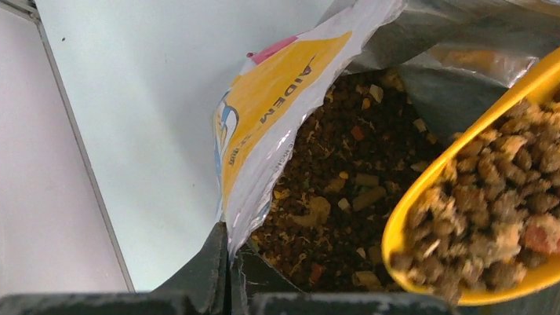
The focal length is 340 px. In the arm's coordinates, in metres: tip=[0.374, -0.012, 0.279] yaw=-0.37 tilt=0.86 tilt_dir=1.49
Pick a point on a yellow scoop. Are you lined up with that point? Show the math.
Yellow scoop: at (529, 89)
Where the gripper would land if it went straight down: (286, 197)
Offset right in the image: about 0.105 m
Offset up in the image: about 0.051 m
Image right, in the arm's axes = (cos(yaw), sin(yaw)) = (cos(-0.37), sin(-0.37)) = (0.932, -0.362)
Image up, in the arm's axes = (-sin(yaw), cos(yaw)) = (0.362, 0.932)
Move = offset right * image right + offset up * image up = 0.105 * (0.932, -0.362) + 0.051 * (0.362, 0.932) = (0.116, 0.010) m
Goal = tip + move = (0.374, -0.012) + (0.116, 0.010) = (0.490, -0.002) m
Length of the move = sqrt(0.116^2 + 0.010^2) = 0.116 m
Lined up (within 0.02 m)? 0.116 >= 0.02, so no
